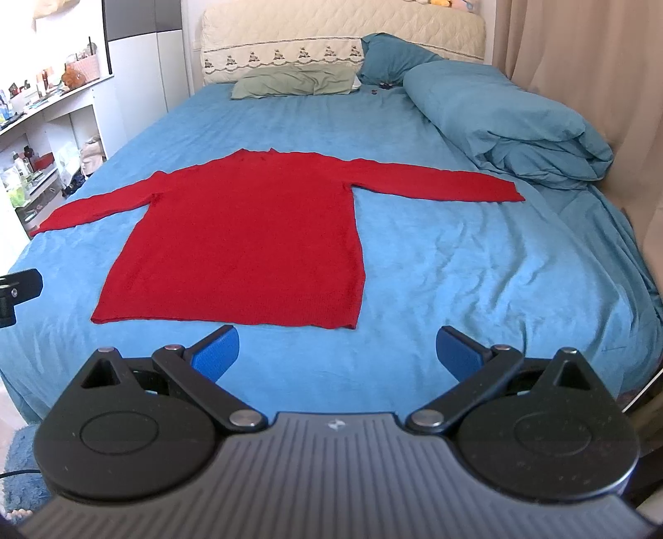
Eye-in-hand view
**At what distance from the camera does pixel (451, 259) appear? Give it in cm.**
49.5 cm.

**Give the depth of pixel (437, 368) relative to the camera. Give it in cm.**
Maybe 34.8 cm.

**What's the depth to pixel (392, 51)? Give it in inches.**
It's roughly 58.4 in from the lens.

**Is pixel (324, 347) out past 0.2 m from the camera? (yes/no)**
Yes

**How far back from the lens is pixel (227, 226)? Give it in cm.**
It's roughly 54.3 cm from the lens.

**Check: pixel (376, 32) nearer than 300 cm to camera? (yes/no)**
Yes

